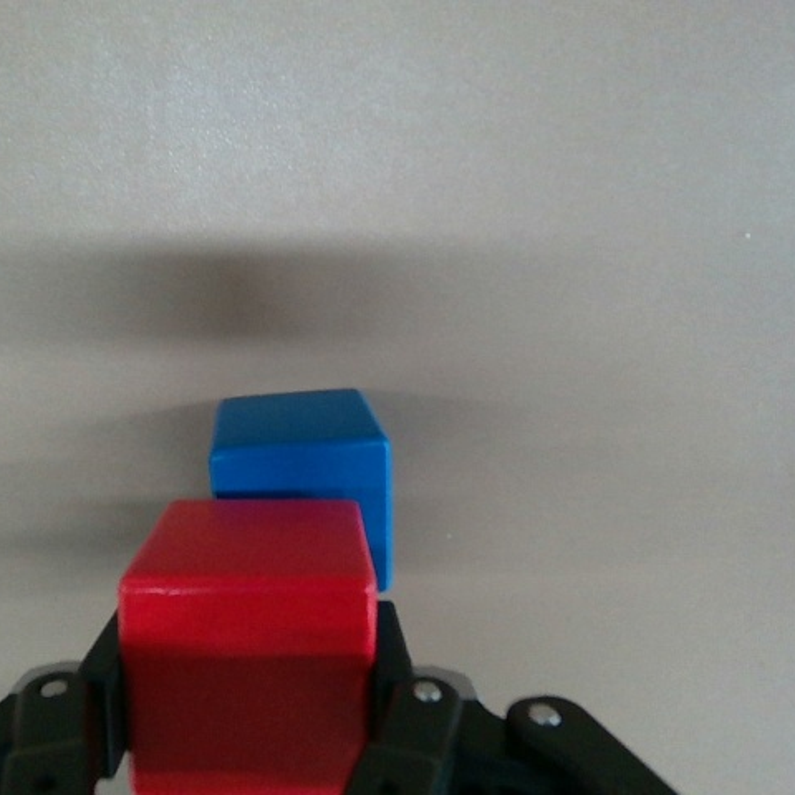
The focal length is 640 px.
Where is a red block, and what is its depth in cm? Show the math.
Location: (247, 636)
Edges: (120, 646), (376, 646)
Span in pixels = 376 − 120 = 256 px
Real span ≈ 5.1 cm
Distance = focal length × real span / span in pixels = 640 × 5.1 / 256 = 12.8 cm
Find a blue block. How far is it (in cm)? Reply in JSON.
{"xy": [303, 469], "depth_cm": 17.5}
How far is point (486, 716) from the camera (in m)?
0.12
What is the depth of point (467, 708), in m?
0.12
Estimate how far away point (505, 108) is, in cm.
19.6
